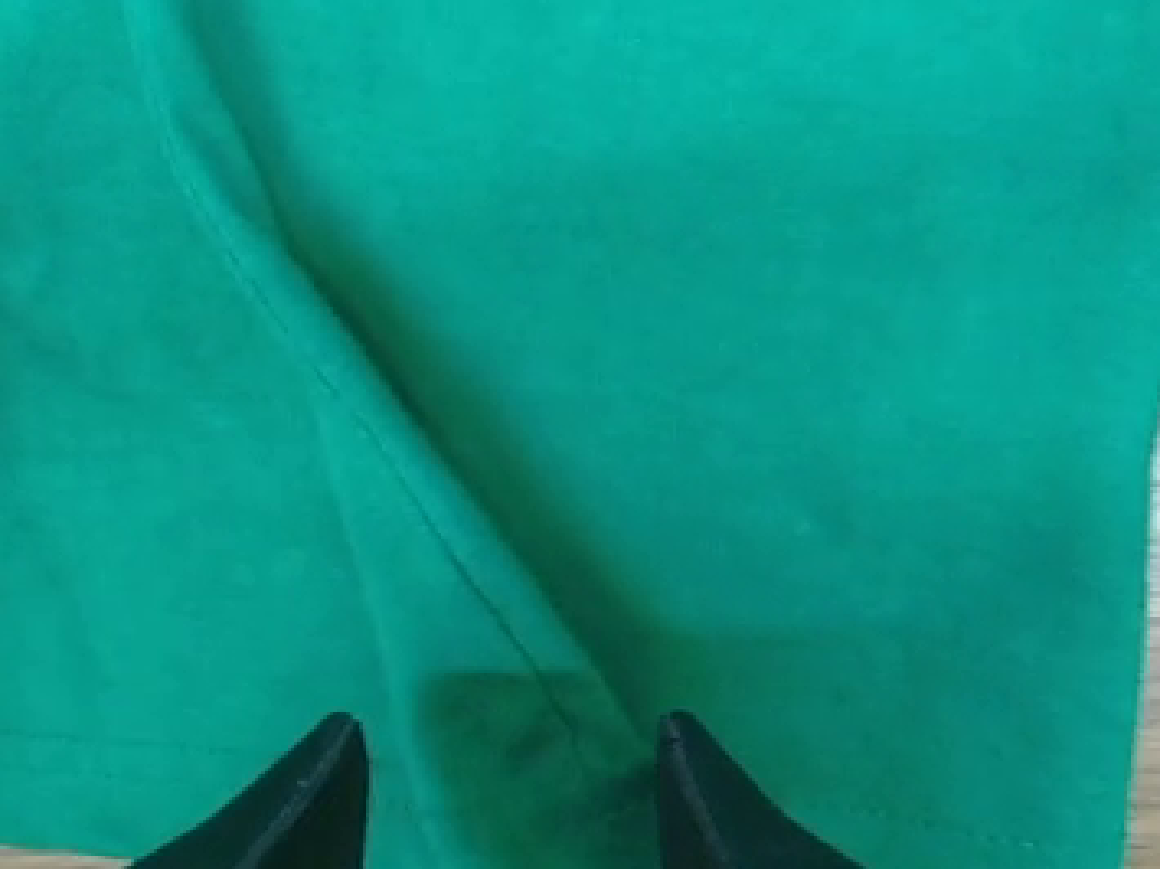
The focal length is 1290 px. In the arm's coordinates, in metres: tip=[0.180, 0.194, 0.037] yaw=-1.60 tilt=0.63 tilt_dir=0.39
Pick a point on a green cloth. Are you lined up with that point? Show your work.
Green cloth: pixel (508, 272)
Going straight down, the gripper lands at: (545, 694)
Error right in the image ≈ -0.006 m
Error up in the image ≈ 0.052 m
Image right, in the arm's axes = (cos(yaw), sin(yaw)) = (cos(-1.60), sin(-1.60)) = (-0.029, -1.000)
Image up, in the arm's axes = (-sin(yaw), cos(yaw)) = (1.000, -0.029)
Move = error right * image right + error up * image up = -0.006 * (-0.029, -1.000) + 0.052 * (1.000, -0.029) = (0.052, 0.004) m
New position = tip + move = (0.180, 0.194) + (0.052, 0.004) = (0.232, 0.198) m
Length of the move = sqrt(0.052^2 + 0.004^2) = 0.052 m
Lined up (within 0.02 m)? 0.052 >= 0.02, so no
